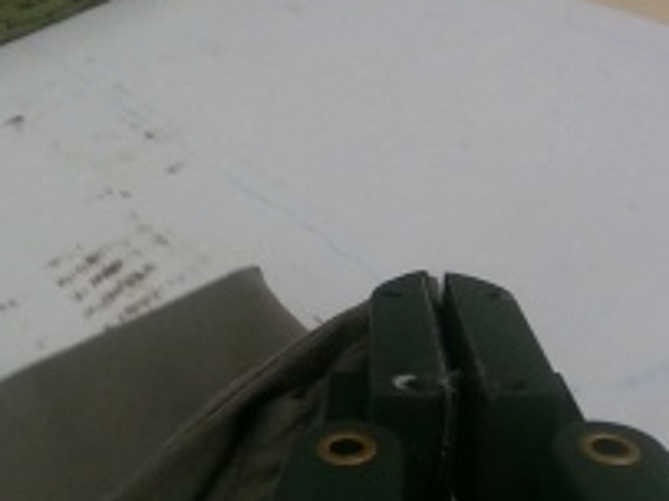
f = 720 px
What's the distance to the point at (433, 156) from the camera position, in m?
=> 0.281m
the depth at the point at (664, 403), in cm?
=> 18.5cm
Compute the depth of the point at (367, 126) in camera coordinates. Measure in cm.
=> 30.4cm
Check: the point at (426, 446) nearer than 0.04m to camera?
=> No
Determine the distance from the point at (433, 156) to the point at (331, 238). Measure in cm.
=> 5.8cm
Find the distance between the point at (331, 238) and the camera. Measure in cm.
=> 25.4cm
